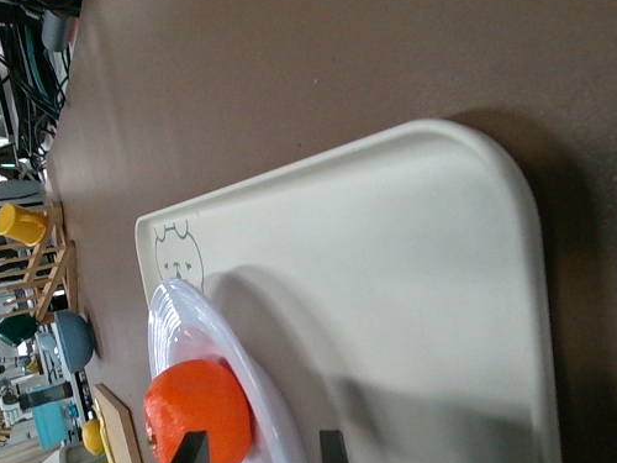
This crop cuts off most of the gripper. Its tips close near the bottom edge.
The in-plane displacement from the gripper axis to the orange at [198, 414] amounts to 3.9 cm left and 2.2 cm down.
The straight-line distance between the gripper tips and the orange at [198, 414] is 9.8 cm.
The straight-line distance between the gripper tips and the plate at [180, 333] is 14.8 cm.
